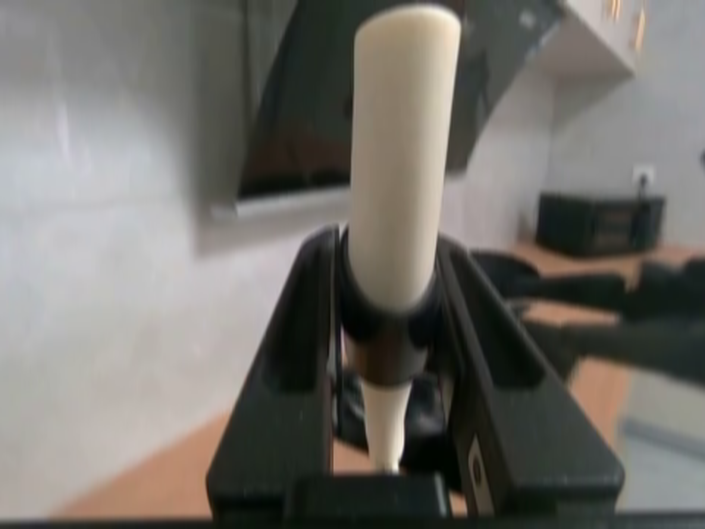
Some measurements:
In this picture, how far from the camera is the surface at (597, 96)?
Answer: 71.4 inches
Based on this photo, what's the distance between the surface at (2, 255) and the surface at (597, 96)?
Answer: 77.3 inches
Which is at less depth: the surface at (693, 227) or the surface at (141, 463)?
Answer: The surface at (141, 463)
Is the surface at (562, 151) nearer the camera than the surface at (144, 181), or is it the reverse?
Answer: The surface at (144, 181)
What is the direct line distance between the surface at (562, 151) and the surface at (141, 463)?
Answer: 72.9 inches
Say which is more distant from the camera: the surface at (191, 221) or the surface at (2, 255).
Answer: The surface at (191, 221)
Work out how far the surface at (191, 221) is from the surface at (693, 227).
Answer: 70.1 inches
